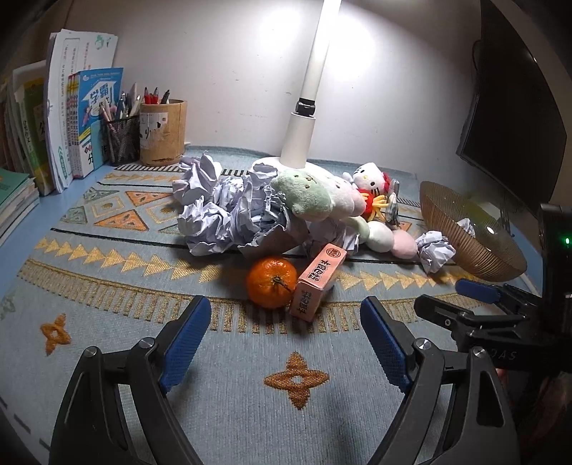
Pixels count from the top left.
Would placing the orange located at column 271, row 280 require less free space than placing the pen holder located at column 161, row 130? yes
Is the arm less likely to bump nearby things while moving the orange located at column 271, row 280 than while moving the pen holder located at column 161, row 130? yes
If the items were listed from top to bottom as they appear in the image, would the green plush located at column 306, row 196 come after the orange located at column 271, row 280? no
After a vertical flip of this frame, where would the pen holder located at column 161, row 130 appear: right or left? left
